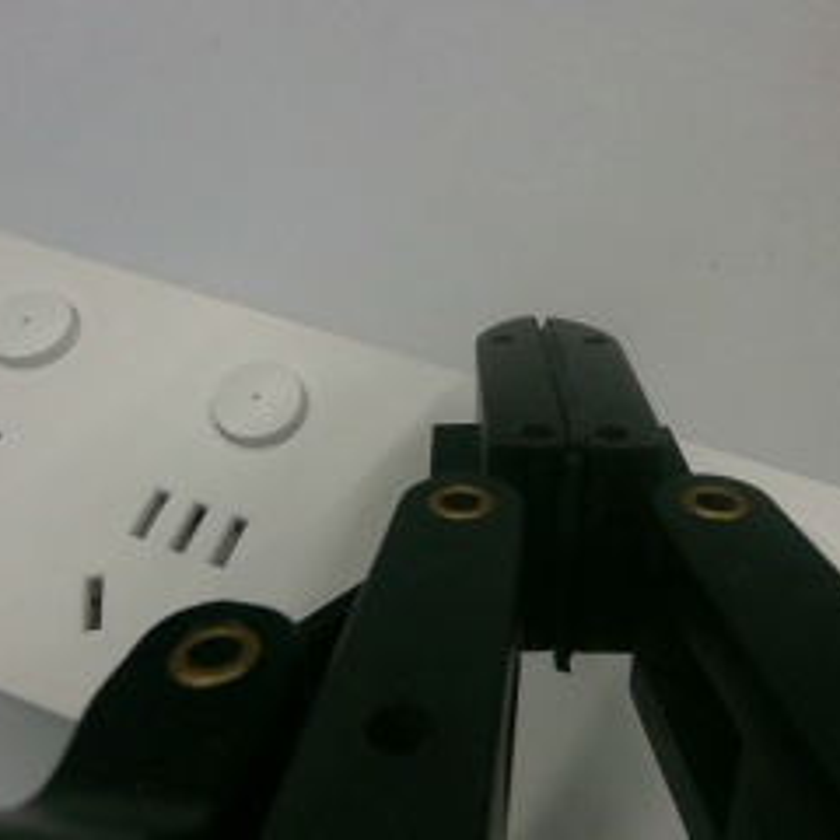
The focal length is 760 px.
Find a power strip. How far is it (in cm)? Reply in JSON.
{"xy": [68, 449], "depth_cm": 11.4}
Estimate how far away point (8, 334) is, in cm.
12.2
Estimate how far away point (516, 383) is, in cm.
9.4
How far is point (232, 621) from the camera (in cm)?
6.4
